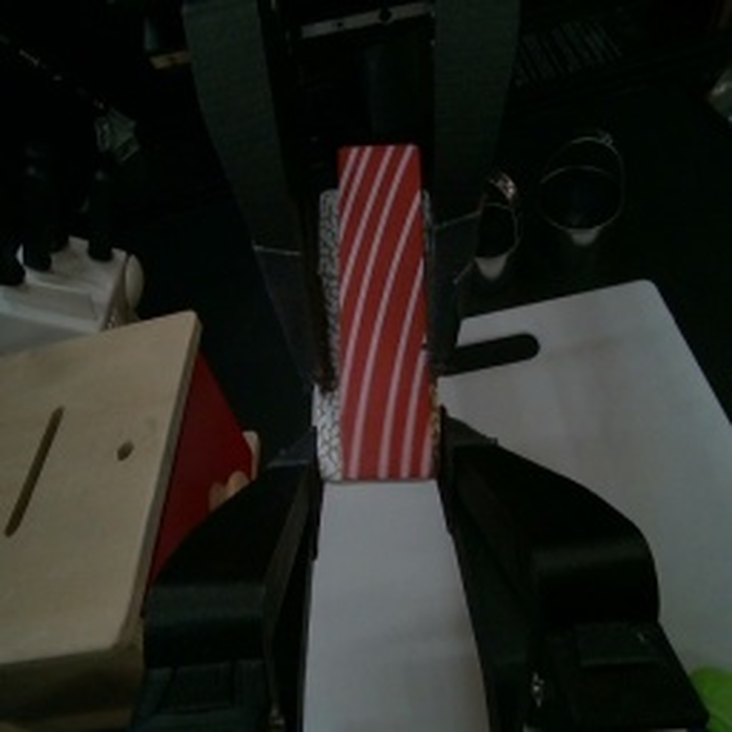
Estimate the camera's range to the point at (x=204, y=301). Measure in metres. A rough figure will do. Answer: 0.40 m
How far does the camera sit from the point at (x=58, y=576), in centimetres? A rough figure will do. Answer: 17 cm
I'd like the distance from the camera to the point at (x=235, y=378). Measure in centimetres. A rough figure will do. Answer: 34 cm
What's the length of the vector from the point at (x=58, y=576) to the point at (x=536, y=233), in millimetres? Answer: 346 mm
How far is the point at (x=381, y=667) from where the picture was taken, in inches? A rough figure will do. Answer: 9 in
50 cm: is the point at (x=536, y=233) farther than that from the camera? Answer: no
